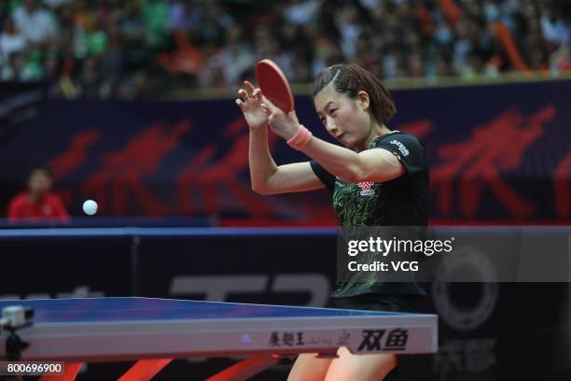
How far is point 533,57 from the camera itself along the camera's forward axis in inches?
941

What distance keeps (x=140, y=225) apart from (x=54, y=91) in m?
4.76

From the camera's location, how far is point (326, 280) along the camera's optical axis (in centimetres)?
1438

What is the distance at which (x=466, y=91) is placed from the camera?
23172mm

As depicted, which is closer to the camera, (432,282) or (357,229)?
(357,229)

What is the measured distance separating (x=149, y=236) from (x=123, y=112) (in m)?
13.4

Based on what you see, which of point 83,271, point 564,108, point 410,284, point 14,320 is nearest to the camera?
point 14,320

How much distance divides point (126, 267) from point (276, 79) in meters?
6.75

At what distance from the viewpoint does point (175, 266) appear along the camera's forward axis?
45.7 ft

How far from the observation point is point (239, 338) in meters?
6.46

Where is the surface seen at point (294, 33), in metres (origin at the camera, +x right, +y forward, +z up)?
(0.12, 29.53, 2.20)

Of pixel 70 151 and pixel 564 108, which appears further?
pixel 70 151

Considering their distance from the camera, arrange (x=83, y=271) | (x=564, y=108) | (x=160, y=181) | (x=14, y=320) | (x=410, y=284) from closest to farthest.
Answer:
(x=14, y=320)
(x=410, y=284)
(x=83, y=271)
(x=564, y=108)
(x=160, y=181)

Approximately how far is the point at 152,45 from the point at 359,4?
418 cm

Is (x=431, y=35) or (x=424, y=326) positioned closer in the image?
(x=424, y=326)

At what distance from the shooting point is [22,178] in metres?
26.9

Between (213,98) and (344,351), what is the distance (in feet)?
63.3

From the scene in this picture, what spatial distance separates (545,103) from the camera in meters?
21.9

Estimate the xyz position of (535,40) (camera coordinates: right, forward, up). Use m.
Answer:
(2.84, 24.02, 1.70)

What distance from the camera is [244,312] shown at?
286 inches

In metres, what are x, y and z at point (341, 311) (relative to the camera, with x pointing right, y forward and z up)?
(0.19, 7.32, -0.42)

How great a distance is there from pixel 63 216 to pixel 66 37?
9136mm

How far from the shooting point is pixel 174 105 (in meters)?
27.2
